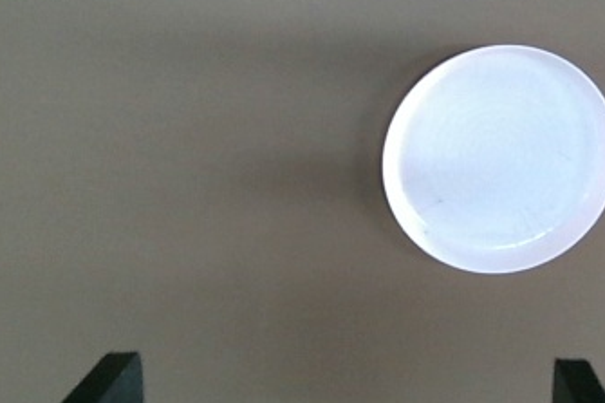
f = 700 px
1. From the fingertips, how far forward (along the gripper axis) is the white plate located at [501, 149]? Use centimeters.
38.9 cm
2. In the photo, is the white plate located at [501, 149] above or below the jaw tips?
above
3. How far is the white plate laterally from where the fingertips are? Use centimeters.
right: 9.4 cm
